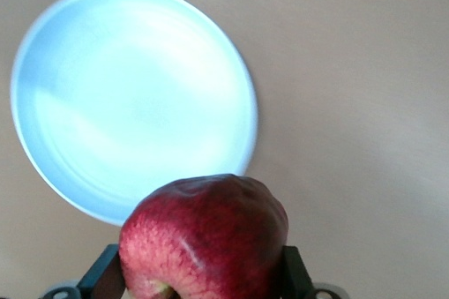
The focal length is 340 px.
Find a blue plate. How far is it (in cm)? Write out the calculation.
Location: (133, 98)
Edges: (20, 140), (236, 50)
Size in the image = √((236 − 20)² + (140 − 50)²) = 234 px
True size ≈ 19.5 cm
Depth = focal length × true size / size in the image = 340 × 19.5 / 234 = 28.3 cm
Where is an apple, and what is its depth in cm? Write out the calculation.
Location: (201, 242)
Edges: (121, 262), (281, 262)
Size in the image = 281 − 121 = 160 px
True size ≈ 6.7 cm
Depth = focal length × true size / size in the image = 340 × 6.7 / 160 = 14.2 cm
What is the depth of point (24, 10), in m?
0.28
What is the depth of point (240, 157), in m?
0.29
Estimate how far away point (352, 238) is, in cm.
32.5
